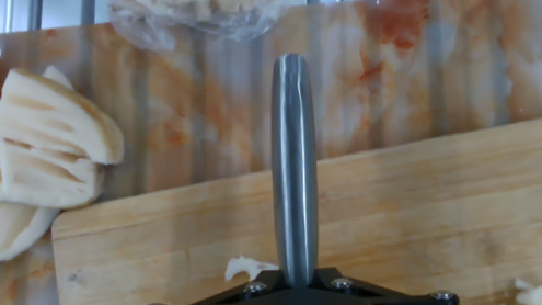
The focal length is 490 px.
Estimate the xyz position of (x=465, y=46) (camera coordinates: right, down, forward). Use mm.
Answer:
(130, -70, 322)

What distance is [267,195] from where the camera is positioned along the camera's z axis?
31.2 cm

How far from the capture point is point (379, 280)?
0.296 metres

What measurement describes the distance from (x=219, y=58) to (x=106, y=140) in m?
0.092

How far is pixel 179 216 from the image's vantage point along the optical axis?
0.318 m

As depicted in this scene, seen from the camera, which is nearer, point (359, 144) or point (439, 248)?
point (439, 248)

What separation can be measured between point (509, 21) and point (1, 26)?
0.359 metres

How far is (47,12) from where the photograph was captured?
37.1 centimetres

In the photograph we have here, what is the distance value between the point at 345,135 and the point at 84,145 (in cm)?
16.6

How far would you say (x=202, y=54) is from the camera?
348mm

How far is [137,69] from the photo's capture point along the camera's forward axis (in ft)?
1.160

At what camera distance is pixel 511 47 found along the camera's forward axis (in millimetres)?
317

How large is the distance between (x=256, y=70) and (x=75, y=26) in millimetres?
136

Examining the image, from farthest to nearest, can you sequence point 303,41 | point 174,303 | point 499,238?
point 303,41, point 174,303, point 499,238

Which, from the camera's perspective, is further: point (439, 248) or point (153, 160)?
point (153, 160)

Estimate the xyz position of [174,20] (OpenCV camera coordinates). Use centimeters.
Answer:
(-6.4, -8.8, 33.6)

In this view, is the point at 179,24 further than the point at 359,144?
Yes

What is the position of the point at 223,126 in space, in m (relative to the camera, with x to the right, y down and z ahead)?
(-0.032, -0.018, 0.340)

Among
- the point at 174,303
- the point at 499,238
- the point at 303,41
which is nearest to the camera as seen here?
the point at 499,238

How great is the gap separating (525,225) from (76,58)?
318 mm

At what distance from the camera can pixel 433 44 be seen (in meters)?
0.325

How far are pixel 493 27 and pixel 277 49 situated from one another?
14.5 cm

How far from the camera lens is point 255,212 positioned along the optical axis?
31.2cm
